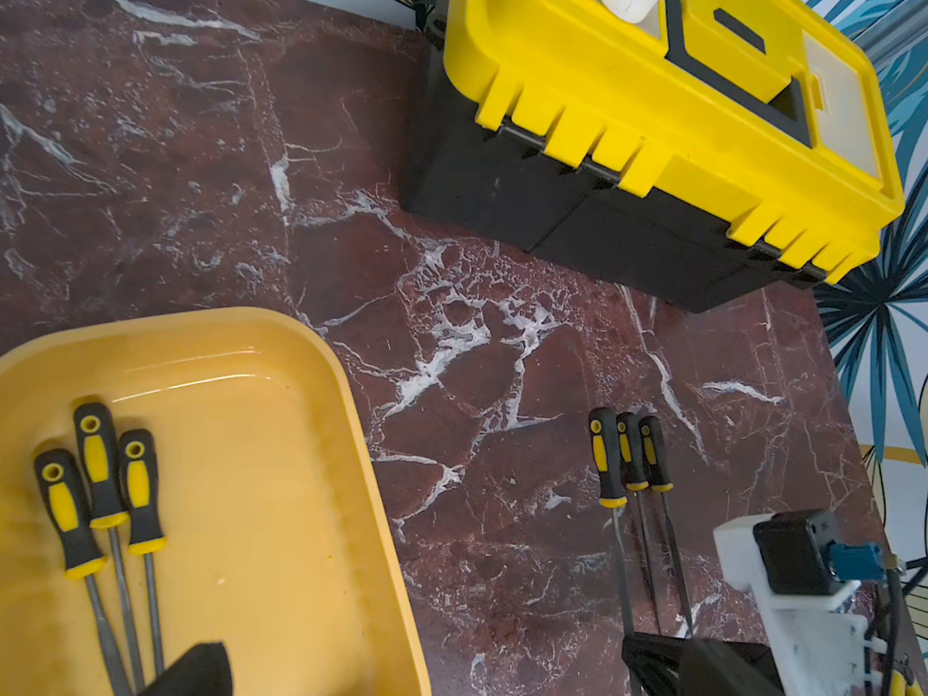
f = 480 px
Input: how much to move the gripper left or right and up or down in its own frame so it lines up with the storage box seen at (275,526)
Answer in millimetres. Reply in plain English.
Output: The in-plane displacement from the gripper axis to the storage box seen at (275,526) amounts to 107 mm to the left and 108 mm down.
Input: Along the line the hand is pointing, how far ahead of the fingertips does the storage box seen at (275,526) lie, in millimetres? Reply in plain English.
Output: Projected onto the approach axis, the distance from the fingertips to the storage box seen at (275,526) comes to 158 mm.
